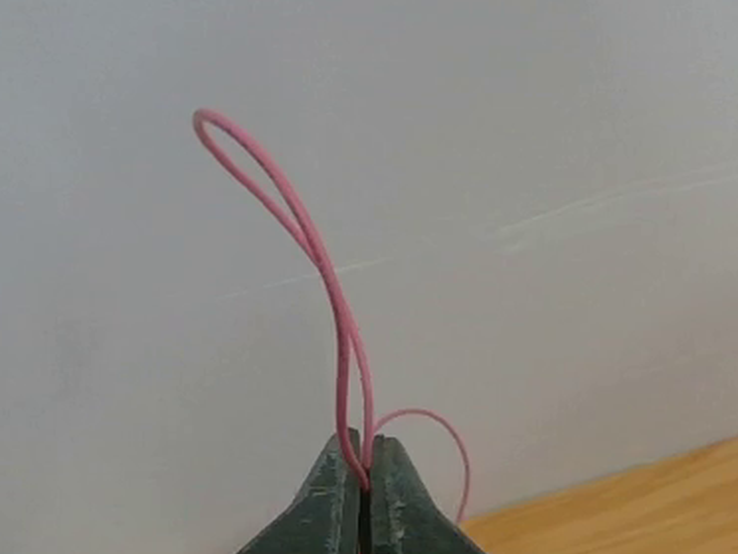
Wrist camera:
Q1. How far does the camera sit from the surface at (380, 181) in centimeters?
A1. Approx. 30.9 centimeters.

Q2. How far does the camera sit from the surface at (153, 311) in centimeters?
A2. Approx. 31.8 centimeters.

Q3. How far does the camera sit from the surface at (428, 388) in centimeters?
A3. Approx. 40.6 centimeters.

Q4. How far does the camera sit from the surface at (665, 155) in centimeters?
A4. Approx. 34.7 centimeters.

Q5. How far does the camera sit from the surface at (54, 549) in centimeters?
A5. Approx. 40.2 centimeters.

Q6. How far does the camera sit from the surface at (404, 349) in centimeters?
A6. Approx. 37.9 centimeters.

